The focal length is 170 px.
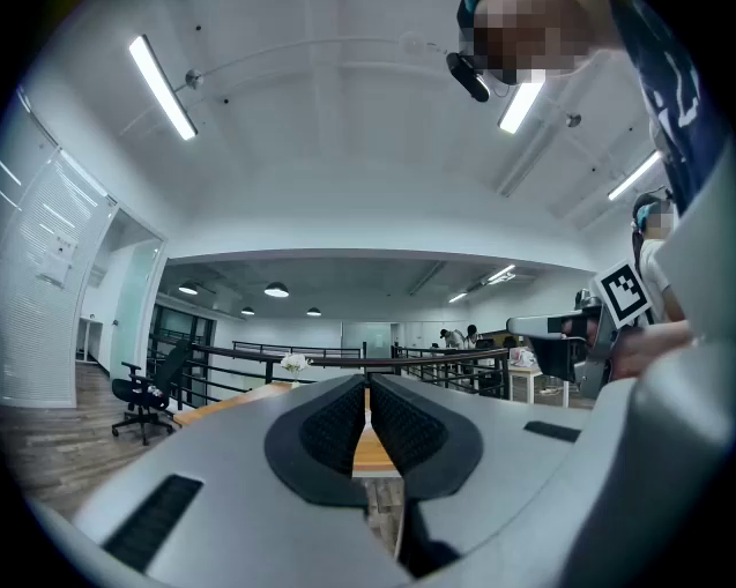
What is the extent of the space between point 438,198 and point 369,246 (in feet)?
4.287

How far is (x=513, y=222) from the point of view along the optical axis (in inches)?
84.60

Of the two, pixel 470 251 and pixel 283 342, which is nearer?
pixel 470 251

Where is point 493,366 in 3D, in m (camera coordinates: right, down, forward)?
(1.570, 0.911, 1.816)

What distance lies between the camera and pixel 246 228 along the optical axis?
189.4 centimetres

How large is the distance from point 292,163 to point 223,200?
121.8 centimetres

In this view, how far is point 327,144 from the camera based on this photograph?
6.513 feet

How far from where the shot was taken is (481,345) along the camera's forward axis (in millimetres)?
2536

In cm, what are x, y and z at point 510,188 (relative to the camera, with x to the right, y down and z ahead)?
(236.0, -174.1, 215.9)

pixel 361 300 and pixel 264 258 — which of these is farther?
pixel 361 300

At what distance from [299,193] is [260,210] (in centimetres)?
57.8

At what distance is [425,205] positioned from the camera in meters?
2.100

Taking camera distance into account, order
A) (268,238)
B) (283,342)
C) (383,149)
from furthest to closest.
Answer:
(283,342)
(383,149)
(268,238)

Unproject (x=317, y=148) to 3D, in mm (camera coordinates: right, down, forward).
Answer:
(-723, -2090, 2012)

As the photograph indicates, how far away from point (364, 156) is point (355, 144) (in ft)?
0.741

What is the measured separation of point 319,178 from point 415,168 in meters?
1.447

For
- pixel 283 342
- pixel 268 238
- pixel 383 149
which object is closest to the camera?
pixel 268 238

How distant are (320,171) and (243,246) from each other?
151.4cm

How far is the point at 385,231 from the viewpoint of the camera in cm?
192.5

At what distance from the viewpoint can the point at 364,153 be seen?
214.8 cm

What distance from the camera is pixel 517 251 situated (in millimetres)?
1971

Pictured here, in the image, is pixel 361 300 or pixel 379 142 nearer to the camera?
pixel 379 142

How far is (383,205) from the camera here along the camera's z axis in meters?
2.056
